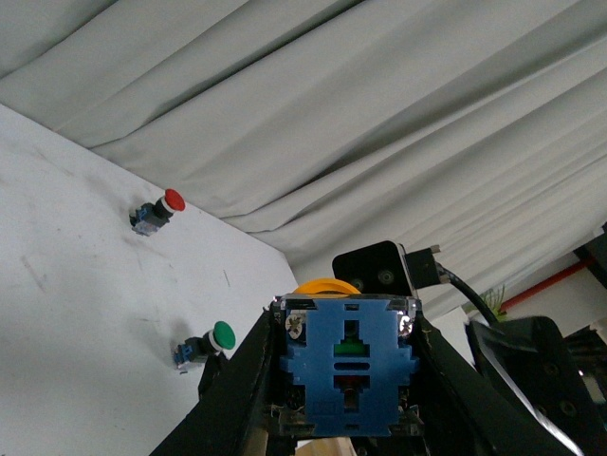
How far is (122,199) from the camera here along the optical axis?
56.4 centimetres

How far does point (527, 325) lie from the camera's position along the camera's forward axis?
18.9cm

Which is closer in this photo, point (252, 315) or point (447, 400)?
point (447, 400)

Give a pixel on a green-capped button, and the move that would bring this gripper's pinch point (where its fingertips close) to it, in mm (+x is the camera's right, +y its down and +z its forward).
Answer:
(204,345), offset (-131, 115, 358)

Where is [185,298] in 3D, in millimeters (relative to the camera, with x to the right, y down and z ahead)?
(-177, 98, 562)

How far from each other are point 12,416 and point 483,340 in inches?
13.46

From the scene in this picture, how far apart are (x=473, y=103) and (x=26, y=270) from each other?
2.499 feet

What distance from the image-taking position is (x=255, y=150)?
2.167 feet

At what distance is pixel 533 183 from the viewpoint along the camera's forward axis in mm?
1089

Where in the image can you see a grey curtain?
[379, 114]

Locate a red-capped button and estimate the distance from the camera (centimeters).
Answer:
[156, 212], 53.9 centimeters

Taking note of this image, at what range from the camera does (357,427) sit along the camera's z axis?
0.081 m

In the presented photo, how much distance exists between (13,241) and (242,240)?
1.751 feet

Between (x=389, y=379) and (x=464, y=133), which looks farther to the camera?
(x=464, y=133)

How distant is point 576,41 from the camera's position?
2.240ft

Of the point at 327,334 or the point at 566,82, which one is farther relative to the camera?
the point at 566,82

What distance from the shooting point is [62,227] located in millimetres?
432

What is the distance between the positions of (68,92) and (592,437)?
0.564 meters

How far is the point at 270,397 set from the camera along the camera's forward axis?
0.266 ft

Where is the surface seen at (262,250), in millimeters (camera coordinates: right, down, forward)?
(-107, 44, 963)
